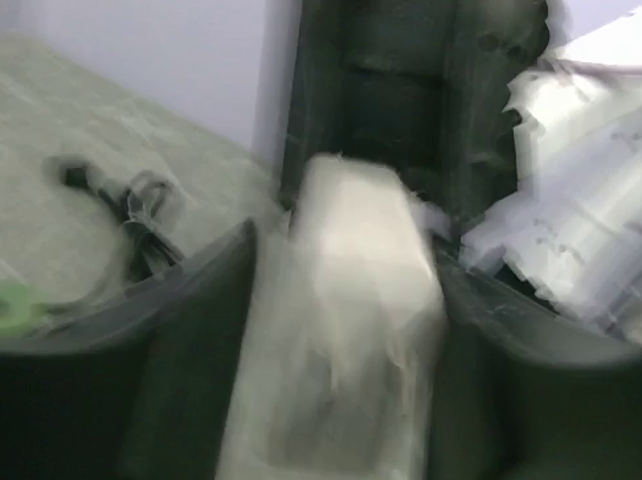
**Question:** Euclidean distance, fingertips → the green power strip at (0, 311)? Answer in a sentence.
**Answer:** Measured from the fingertips, the green power strip at (0, 311) is 327 mm away.

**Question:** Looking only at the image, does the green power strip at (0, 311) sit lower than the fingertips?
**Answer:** Yes.

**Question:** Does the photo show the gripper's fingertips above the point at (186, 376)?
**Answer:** Yes.

